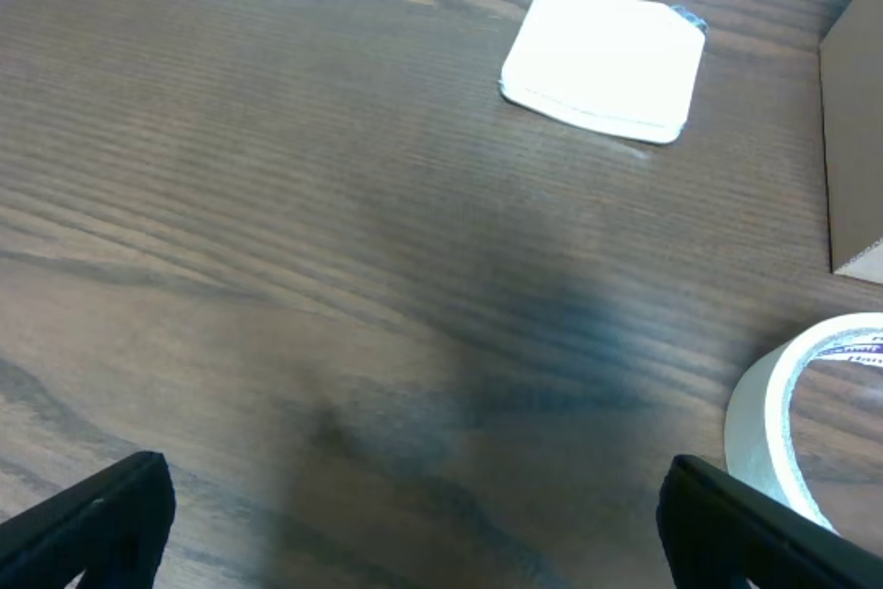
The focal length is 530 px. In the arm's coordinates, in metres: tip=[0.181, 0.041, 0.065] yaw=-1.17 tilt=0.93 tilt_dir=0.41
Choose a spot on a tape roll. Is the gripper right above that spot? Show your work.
Tape roll: at (882, 341)
Going straight down, the gripper lands at: (410, 519)
Gap right in the picture ≈ 0.151 m
Gap up in the picture ≈ 0.052 m
Picture right, in the arm's axes = (cos(yaw), sin(yaw)) = (cos(-1.17), sin(-1.17)) = (0.390, -0.921)
Picture up, in the arm's axes = (-sin(yaw), cos(yaw)) = (0.921, 0.390)
Move = gap right · picture right + gap up · picture up = 0.151 · (0.390, -0.921) + 0.052 · (0.921, 0.390) = (0.107, -0.119) m
Target = tip + move = (0.181, 0.041) + (0.107, -0.119) = (0.288, -0.078) m
Distance to move = √(0.107² + (-0.119)²) = 0.160 m
Lined up (within 0.02 m)? 0.160 ≥ 0.02, so no
